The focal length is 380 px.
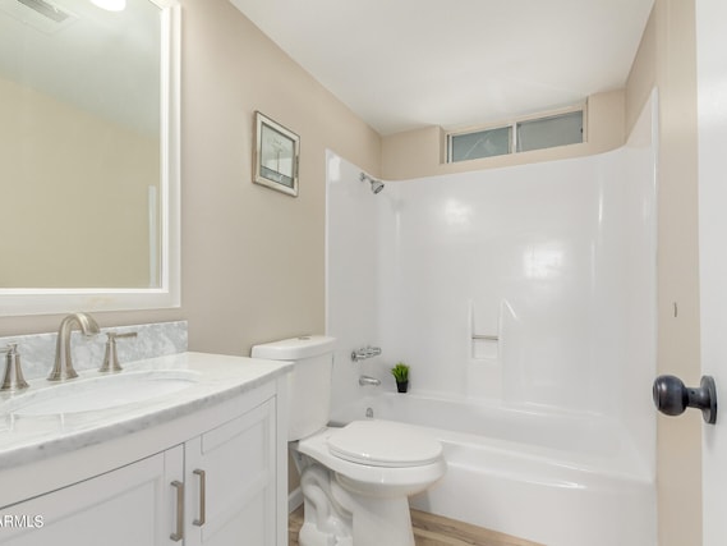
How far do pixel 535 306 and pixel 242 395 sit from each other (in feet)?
7.07

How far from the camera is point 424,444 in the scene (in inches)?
61.7

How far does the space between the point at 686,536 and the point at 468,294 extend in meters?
1.71

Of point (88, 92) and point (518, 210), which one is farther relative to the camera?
point (518, 210)

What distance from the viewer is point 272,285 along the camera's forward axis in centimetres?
189

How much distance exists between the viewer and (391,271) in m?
3.03

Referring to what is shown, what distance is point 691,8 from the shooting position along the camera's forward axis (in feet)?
3.96

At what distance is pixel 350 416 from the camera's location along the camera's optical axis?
245 cm

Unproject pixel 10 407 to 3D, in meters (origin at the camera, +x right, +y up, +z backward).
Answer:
(-0.76, -0.29, -0.82)

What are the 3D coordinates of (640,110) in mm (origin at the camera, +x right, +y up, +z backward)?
(1381, 809, -1908)

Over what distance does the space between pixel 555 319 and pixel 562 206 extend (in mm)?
740

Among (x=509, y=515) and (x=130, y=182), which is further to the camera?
(x=509, y=515)

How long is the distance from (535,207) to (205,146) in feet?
6.85

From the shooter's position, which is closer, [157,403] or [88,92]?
[157,403]

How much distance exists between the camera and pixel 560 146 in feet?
8.53

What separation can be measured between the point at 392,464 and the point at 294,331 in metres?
0.87

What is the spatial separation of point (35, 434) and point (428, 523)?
1.77m

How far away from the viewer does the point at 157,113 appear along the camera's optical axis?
1380 millimetres

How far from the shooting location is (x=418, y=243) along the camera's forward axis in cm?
297

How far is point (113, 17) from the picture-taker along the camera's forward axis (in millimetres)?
1275

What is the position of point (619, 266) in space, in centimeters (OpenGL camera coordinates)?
(156, 4, -234)

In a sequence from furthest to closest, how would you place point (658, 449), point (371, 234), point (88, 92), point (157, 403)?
point (371, 234) → point (658, 449) → point (88, 92) → point (157, 403)

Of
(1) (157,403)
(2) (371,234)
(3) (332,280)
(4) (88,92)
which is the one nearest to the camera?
(1) (157,403)
